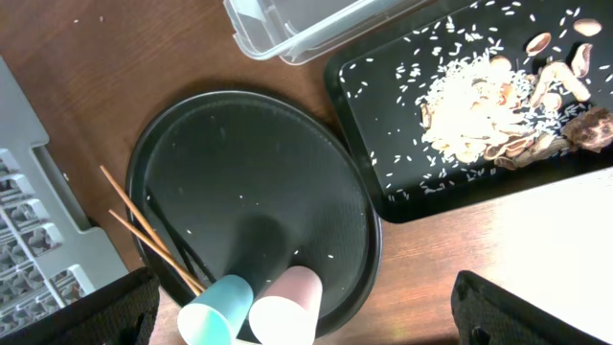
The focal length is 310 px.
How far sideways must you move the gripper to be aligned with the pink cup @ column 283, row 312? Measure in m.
0.022 meters to the left

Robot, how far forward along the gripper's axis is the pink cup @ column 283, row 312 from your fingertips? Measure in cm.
17.0 centimeters

